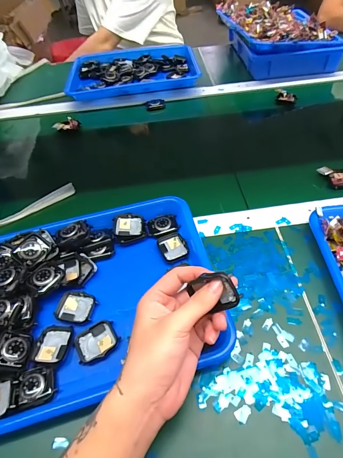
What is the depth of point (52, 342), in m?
0.328
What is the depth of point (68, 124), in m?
0.636
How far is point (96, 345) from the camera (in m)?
0.331
